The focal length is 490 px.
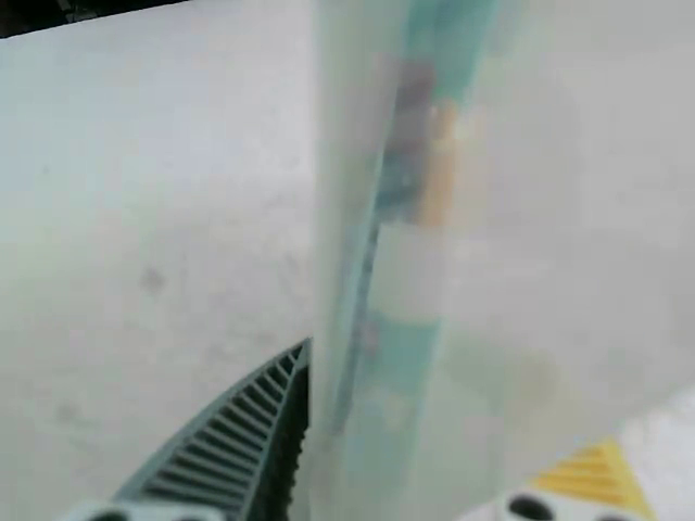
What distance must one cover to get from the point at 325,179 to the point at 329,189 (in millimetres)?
10

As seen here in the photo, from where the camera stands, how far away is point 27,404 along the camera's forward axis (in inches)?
8.04

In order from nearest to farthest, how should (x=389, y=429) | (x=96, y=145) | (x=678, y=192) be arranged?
1. (x=389, y=429)
2. (x=678, y=192)
3. (x=96, y=145)

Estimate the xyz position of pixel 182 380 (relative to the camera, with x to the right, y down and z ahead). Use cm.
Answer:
(-6.9, 5.0, 20.7)

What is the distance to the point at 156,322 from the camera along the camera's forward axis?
225 millimetres

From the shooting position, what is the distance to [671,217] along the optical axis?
221 millimetres

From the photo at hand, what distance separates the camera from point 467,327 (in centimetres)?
19.5

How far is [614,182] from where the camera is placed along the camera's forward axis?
9.23 inches

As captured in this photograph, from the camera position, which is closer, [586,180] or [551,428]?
[551,428]

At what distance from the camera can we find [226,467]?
0.287 feet

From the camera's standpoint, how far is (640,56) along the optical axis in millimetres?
293

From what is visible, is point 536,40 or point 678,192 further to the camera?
point 536,40

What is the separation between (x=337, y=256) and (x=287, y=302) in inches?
1.30

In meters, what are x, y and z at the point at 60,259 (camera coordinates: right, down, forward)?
(-0.145, -0.001, 0.248)

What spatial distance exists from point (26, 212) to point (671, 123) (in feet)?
1.15

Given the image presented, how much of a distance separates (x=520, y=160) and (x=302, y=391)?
7.18 inches

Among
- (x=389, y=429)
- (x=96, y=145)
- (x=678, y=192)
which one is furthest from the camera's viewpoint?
(x=96, y=145)

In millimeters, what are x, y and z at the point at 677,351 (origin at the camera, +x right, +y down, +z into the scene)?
(123, 34, 184)

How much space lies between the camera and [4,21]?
41.56 inches

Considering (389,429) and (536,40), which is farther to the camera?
(536,40)

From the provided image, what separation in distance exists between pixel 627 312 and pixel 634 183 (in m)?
0.07

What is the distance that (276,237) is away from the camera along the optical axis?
250 millimetres
